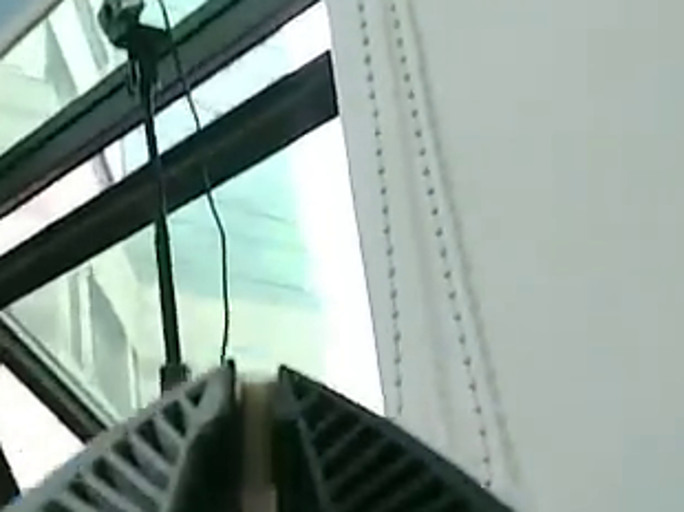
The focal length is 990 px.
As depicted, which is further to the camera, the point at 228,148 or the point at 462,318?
the point at 228,148

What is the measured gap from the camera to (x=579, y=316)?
56.7 cm

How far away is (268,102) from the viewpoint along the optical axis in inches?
44.83

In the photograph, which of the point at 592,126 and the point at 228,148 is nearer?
the point at 592,126

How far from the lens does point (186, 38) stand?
1182mm

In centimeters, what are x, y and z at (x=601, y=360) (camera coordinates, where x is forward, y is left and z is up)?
(55.1, -14.2, -5.7)

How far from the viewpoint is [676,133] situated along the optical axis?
0.552m

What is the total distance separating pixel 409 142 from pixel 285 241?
521mm

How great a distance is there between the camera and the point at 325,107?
43.27 inches

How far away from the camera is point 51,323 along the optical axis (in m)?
1.473

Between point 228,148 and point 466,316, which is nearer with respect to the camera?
point 466,316

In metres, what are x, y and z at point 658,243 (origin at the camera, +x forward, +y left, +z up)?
(0.545, -0.173, 0.007)

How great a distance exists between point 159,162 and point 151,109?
0.245ft

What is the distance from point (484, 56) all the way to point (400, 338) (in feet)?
0.637

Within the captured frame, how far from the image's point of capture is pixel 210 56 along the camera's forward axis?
45.91 inches

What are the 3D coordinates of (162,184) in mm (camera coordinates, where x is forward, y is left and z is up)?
(1231, 223, 89)

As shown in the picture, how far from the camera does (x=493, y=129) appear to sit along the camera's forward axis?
0.636 meters

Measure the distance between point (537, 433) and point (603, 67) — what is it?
21.9 centimetres

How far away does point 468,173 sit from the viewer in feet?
2.105

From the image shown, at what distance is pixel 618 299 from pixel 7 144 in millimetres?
1164

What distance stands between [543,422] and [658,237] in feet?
0.398
